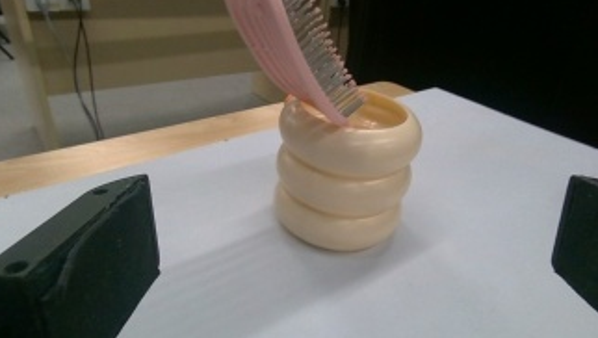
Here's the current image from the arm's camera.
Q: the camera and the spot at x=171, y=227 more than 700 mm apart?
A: no
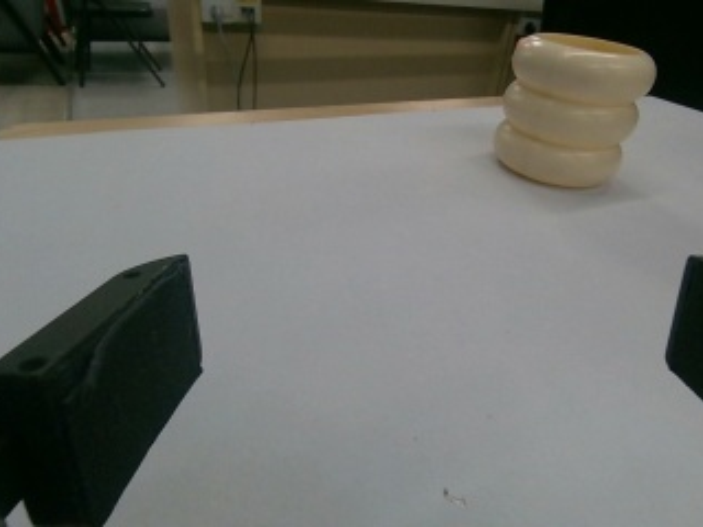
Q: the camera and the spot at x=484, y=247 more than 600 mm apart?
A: no
